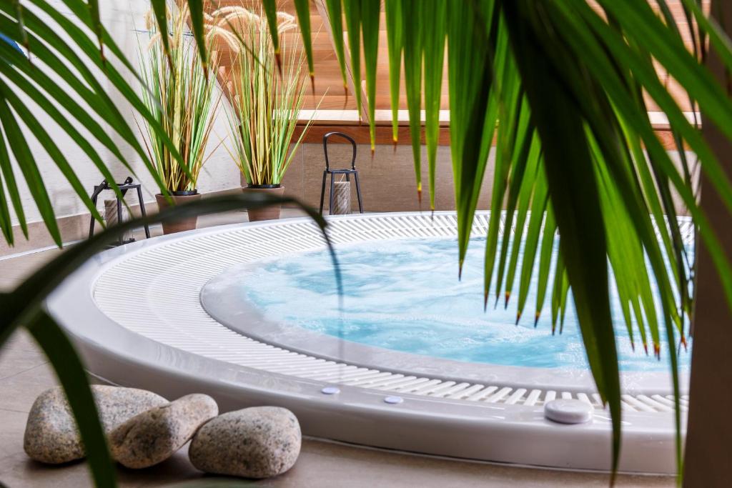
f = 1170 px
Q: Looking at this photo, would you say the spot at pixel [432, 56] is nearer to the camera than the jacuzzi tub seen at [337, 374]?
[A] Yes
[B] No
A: [A] Yes
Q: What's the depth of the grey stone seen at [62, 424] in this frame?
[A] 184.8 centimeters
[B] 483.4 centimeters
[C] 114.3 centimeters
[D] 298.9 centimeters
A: [D] 298.9 centimeters
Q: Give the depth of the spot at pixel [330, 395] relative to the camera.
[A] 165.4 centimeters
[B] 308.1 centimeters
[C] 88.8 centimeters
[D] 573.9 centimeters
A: [B] 308.1 centimeters
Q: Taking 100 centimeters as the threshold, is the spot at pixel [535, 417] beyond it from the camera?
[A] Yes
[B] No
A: [A] Yes
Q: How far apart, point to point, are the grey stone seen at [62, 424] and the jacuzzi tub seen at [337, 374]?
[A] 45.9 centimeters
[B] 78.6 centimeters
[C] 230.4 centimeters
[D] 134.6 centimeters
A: [B] 78.6 centimeters
